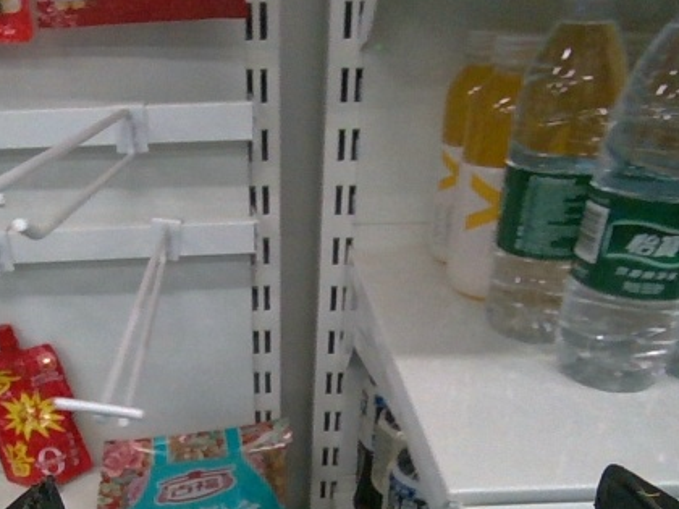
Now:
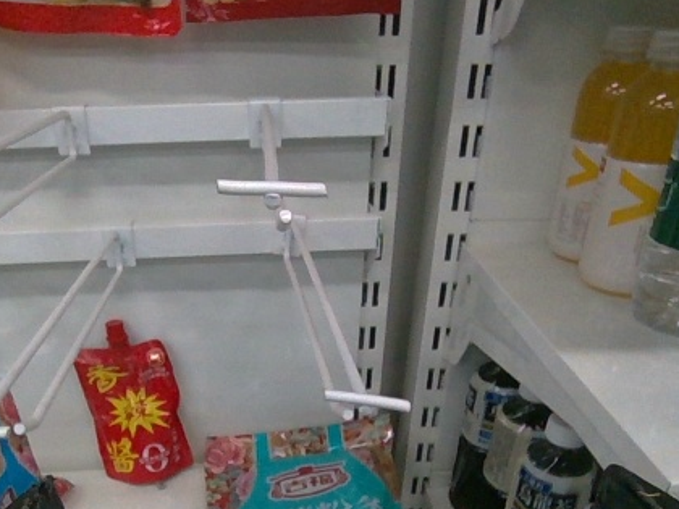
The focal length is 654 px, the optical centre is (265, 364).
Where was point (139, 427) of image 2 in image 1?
[34, 431]
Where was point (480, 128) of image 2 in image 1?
[357, 131]
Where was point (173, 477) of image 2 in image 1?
[71, 481]
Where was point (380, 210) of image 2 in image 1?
[263, 214]
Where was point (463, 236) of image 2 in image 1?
[349, 240]
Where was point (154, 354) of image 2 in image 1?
[45, 358]
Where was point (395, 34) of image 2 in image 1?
[263, 38]
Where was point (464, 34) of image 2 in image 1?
[332, 38]
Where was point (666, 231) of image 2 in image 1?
[505, 236]
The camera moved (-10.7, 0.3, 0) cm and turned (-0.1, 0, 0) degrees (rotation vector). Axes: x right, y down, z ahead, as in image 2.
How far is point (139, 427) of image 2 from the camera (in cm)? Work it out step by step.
Match in image 1: (34, 431)
Lens distortion: small
With the camera's turn undone = (34, 431) rotated by (0.1, 0, 0) degrees = (34, 430)
Parallax in x = 34 - 139 = -105 px
Pixels from centre = 34 - 265 = -231 px
Depth = (focal length · move right - pixels from centre · move ahead) / parallax = (654 · (-10.7) - (-231) · 0) / (-105) = (-6997.8 - 0) / (-105) = -6997.8 / (-105) = 66.6 cm
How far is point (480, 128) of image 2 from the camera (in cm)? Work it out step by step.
Match in image 1: (357, 131)
Lens distortion: small
With the camera's turn undone = (357, 131) rotated by (0.1, 0, 0) degrees = (357, 130)
Parallax in x = 357 - 480 = -123 px
Pixels from centre = 357 - 265 = 92 px
Depth = (focal length · move right - pixels from centre · move ahead) / parallax = (654 · (-10.7) - 92 · 0) / (-123) = (-6997.8 - 0) / (-123) = -6997.8 / (-123) = 56.9 cm
